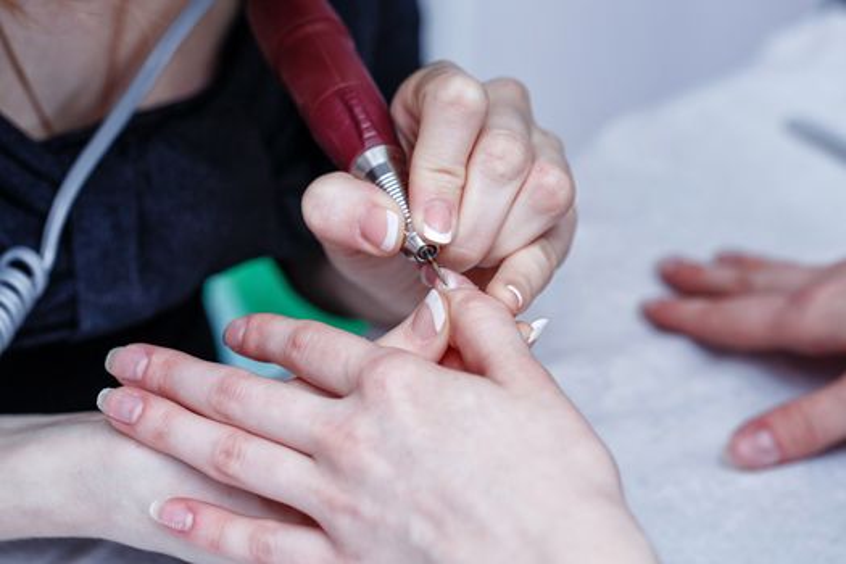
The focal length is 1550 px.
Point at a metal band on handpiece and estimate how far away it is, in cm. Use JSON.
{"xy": [395, 187], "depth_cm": 56.8}
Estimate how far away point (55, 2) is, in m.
0.602
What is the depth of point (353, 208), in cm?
55.7
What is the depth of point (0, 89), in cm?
63.1
